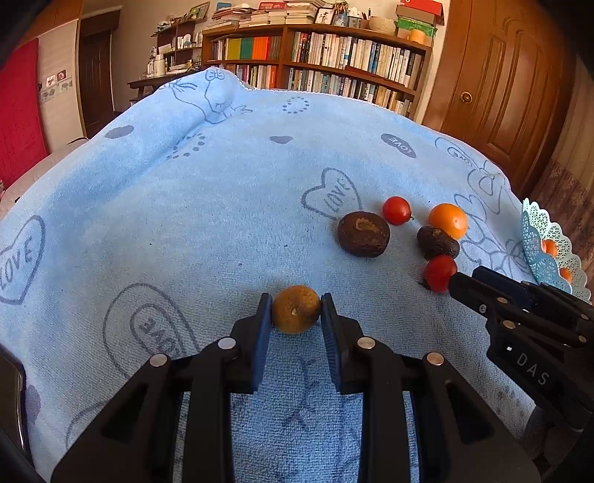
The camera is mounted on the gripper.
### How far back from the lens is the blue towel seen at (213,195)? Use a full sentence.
The blue towel seen at (213,195) sits 18.9cm from the camera.

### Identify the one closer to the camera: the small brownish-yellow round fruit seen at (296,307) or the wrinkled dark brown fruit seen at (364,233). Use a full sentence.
Of the small brownish-yellow round fruit seen at (296,307) and the wrinkled dark brown fruit seen at (364,233), the one in front from the camera's view is the small brownish-yellow round fruit.

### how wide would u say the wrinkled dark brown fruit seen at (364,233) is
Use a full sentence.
The wrinkled dark brown fruit seen at (364,233) is roughly 3.9cm across.

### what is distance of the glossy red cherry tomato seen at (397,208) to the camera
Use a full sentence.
The glossy red cherry tomato seen at (397,208) lies at roughly 18.8cm from the camera.

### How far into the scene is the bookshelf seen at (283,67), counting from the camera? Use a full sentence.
The bookshelf seen at (283,67) has a depth from the camera of 108.9cm.

